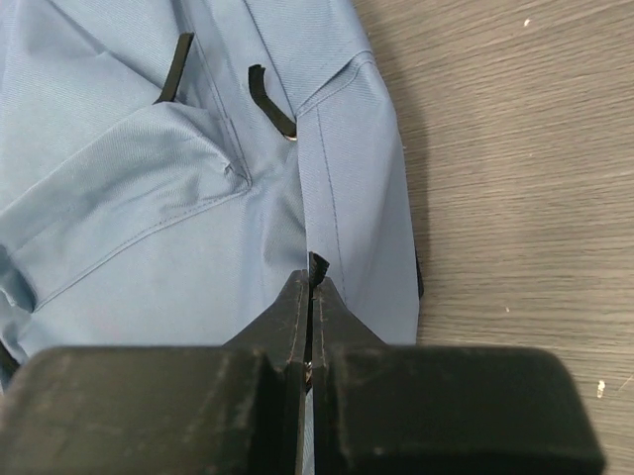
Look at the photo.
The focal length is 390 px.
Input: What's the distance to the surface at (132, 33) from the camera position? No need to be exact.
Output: It's about 25 cm away.
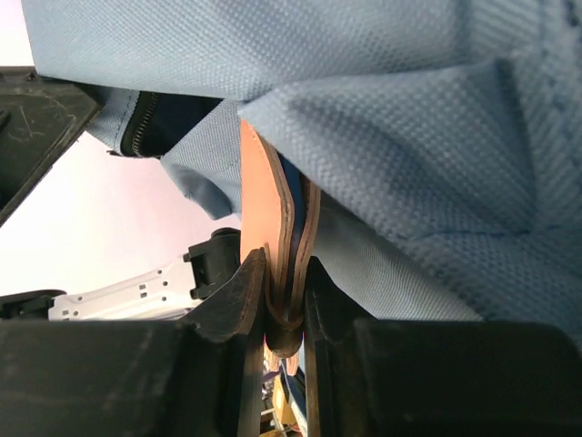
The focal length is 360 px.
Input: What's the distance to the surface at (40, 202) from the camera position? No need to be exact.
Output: It's about 62 cm away.
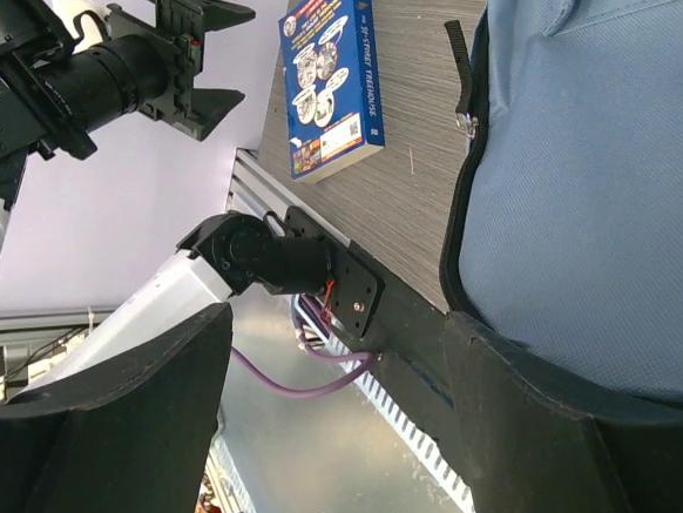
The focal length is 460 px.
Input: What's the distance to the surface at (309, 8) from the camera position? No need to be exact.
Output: It's about 50 cm away.
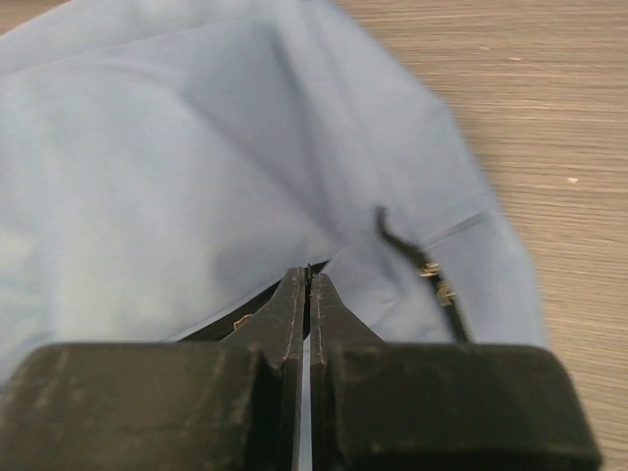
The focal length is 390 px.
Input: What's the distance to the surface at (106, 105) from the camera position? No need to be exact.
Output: It's about 19 cm away.
